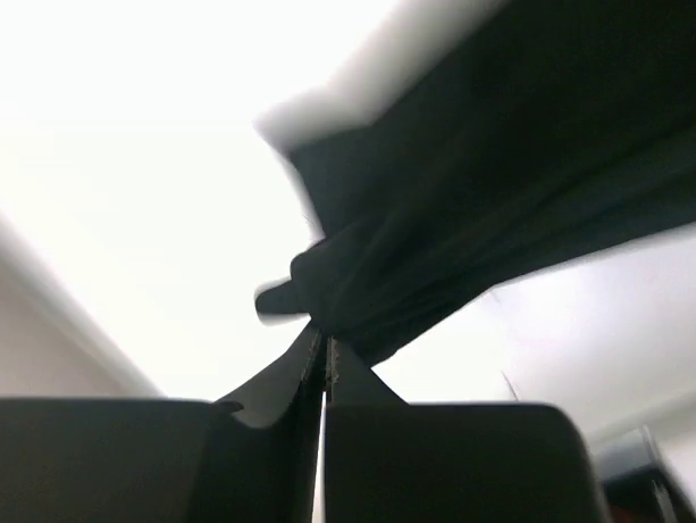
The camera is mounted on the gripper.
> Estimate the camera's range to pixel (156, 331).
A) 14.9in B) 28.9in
A)
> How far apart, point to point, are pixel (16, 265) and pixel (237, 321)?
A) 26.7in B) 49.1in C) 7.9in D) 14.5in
C)
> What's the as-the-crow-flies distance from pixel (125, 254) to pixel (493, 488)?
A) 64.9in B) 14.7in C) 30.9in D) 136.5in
B)
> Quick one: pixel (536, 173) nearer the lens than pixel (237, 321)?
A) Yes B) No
A)
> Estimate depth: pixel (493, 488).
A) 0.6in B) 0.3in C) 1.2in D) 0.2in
C)
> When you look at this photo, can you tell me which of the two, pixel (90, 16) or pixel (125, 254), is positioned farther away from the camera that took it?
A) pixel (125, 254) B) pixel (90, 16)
A)
